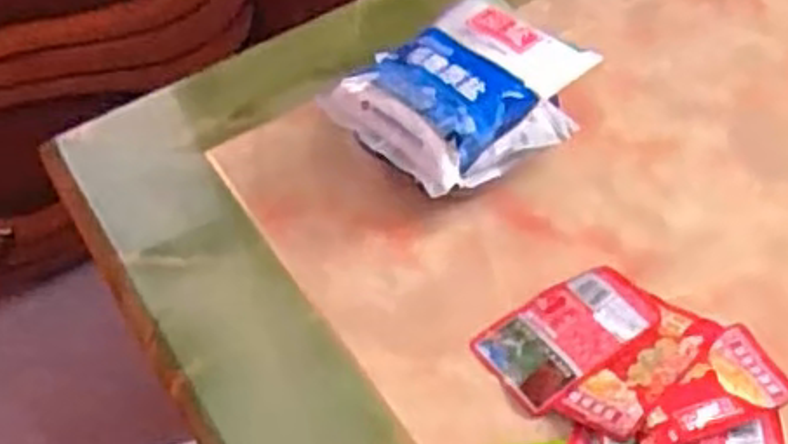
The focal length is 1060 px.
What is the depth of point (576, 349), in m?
0.626
